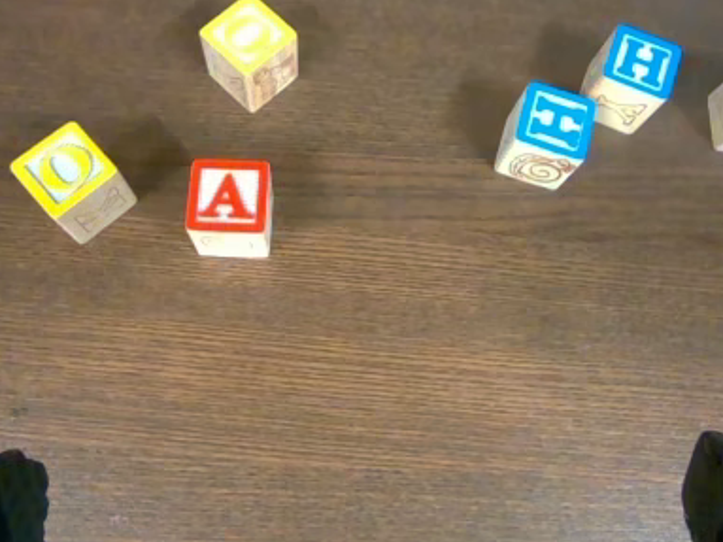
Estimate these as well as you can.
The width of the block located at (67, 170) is 0.041 metres.
